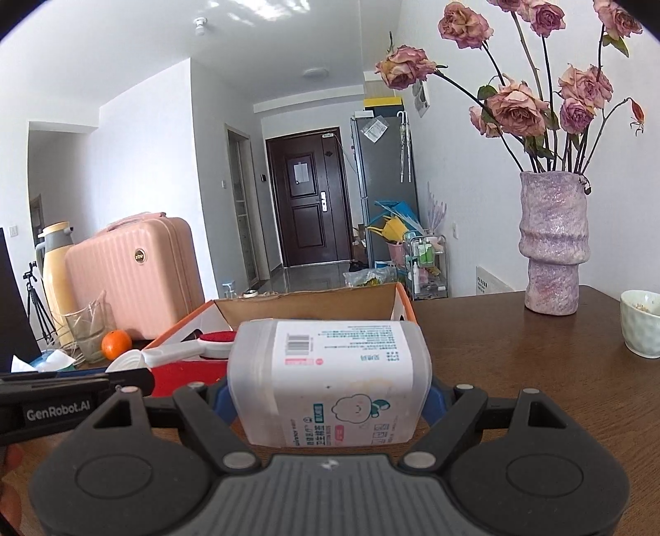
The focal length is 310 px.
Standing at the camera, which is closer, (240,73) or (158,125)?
(158,125)

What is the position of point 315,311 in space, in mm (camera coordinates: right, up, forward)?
(-25, -23, 504)

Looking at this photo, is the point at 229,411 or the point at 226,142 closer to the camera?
the point at 229,411

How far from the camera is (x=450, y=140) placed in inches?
58.23

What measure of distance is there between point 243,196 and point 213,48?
201.8 cm

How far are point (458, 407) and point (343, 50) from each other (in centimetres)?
369.3

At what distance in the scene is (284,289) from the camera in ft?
12.191

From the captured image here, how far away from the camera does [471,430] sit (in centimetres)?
7.0

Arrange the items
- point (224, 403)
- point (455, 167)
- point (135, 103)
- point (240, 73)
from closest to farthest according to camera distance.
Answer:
1. point (224, 403)
2. point (455, 167)
3. point (135, 103)
4. point (240, 73)

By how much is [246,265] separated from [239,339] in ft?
12.145

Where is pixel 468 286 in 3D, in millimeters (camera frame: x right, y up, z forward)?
(748, 64, 1555)

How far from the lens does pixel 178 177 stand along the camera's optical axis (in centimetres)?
247.7

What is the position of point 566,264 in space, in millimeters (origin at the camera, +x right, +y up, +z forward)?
(377, 54, 384)

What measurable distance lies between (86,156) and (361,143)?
10.400 feet

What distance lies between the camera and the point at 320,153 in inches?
169.21

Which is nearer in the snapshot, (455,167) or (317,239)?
(455,167)

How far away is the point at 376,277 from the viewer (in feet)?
8.890

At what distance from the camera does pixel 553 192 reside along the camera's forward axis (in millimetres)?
358

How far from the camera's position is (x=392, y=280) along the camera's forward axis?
8.566 ft

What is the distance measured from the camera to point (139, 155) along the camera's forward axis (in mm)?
2418

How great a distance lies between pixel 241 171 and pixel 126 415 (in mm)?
4245

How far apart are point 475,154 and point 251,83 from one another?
3.304 meters

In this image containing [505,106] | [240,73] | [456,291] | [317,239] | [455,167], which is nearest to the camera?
[505,106]
